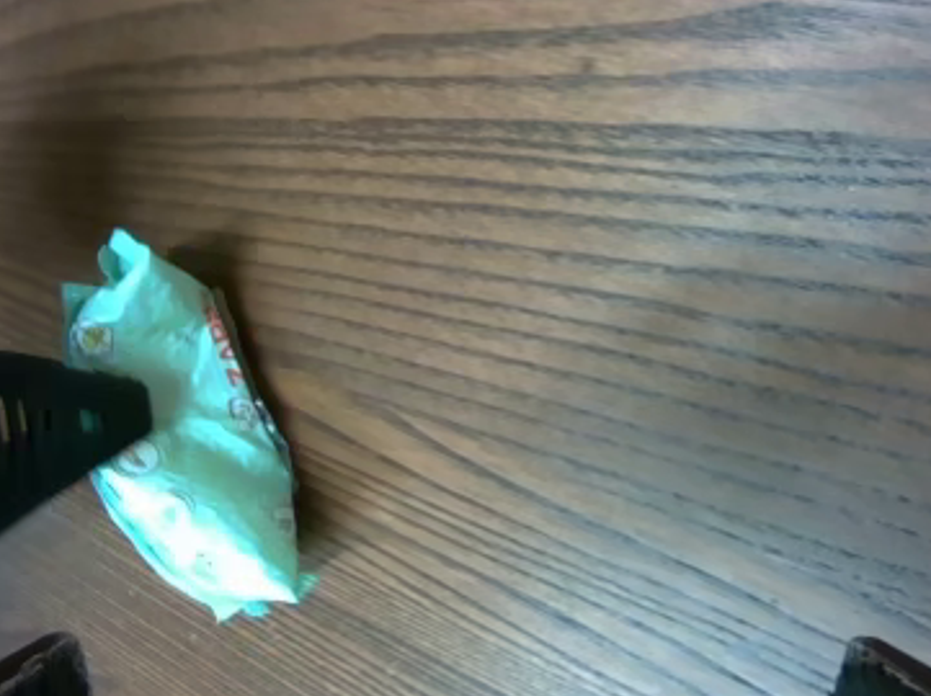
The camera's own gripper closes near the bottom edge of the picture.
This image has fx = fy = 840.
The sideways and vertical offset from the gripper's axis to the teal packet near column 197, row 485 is 7 cm left and 6 cm down.
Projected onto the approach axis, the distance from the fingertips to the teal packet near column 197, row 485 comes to 13 cm.
